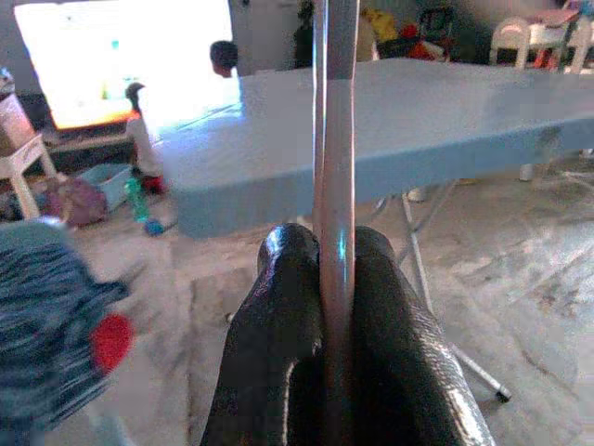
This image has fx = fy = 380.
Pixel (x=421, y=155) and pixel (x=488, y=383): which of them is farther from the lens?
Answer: pixel (x=488, y=383)
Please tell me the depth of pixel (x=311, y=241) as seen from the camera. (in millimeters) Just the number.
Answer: 82
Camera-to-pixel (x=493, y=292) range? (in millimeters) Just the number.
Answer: 1208
